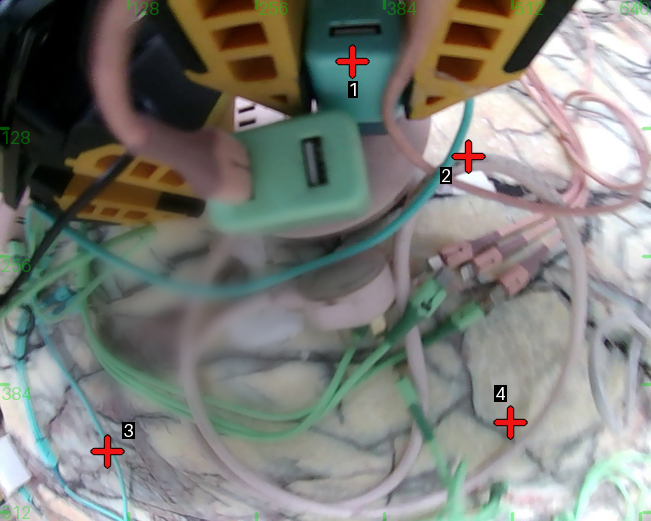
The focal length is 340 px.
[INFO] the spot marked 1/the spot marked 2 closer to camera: The spot marked 1
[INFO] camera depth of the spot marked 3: 15 cm
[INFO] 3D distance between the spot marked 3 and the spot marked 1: 25 cm
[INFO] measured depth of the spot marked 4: 15 cm
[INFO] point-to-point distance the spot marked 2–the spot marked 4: 14 cm
